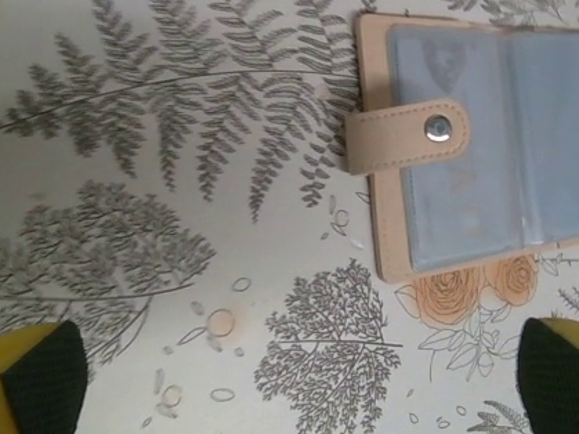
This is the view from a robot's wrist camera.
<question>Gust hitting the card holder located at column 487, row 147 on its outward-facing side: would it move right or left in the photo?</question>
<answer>left</answer>
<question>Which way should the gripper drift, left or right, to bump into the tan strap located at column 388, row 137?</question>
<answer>right</answer>
